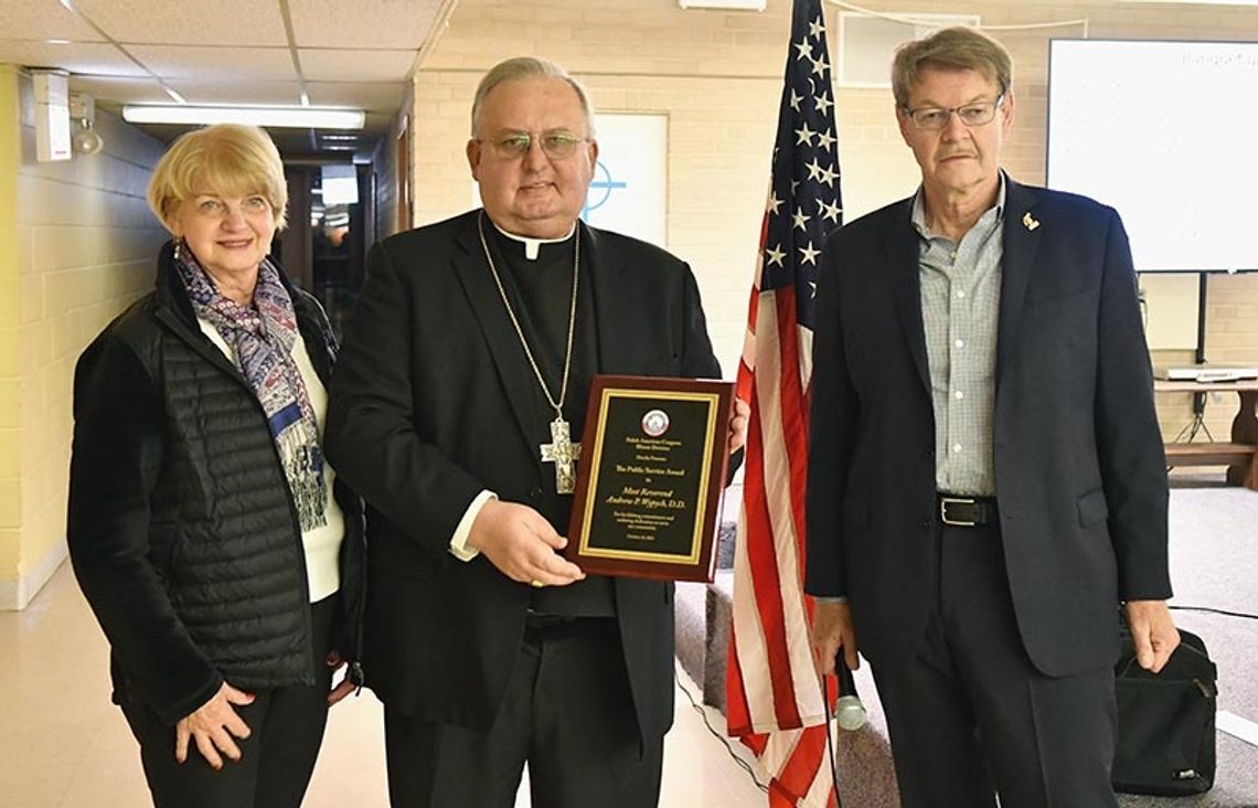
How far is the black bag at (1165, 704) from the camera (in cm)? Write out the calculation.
Edge pixels: (1178, 629), (1176, 797)
Real size ≈ 33.9 cm
Size in the image = √((1178 - 1176)² + (797 - 629)²) = 168 px
Focal length ≈ 1350 px
Depth = focal length × real size / size in the image = 1350 × 33.9 / 168 = 272.4 cm
